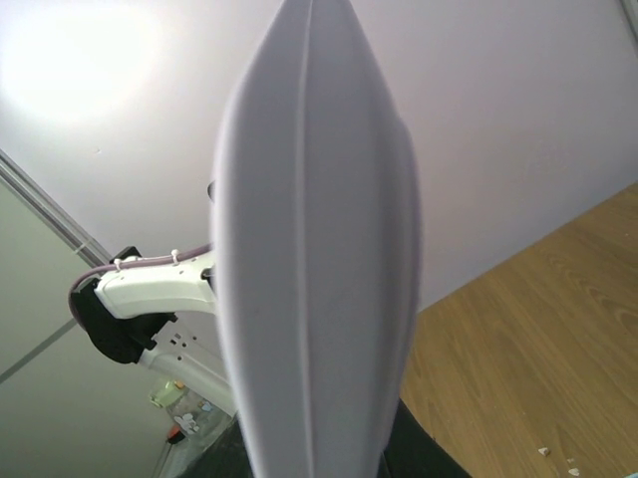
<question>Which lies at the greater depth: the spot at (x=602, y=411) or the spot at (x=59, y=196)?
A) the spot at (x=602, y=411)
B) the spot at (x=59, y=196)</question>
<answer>B</answer>
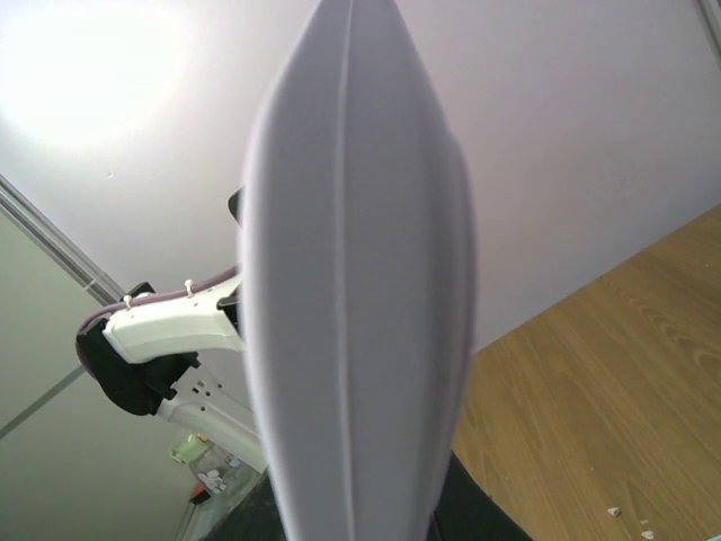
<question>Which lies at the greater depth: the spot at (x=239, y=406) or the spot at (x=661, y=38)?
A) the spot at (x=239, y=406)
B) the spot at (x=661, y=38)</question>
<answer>B</answer>
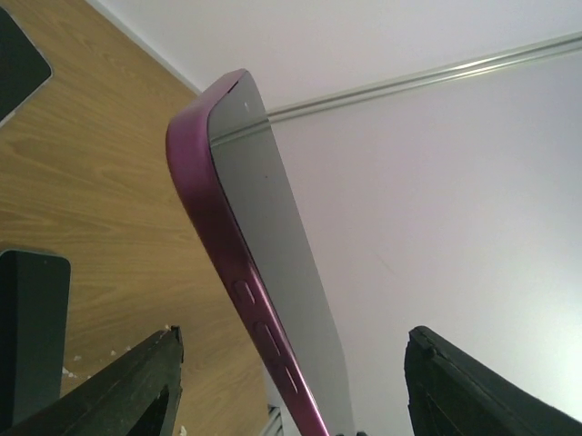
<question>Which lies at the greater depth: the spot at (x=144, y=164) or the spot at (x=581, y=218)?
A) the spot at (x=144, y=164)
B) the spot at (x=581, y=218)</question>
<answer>B</answer>
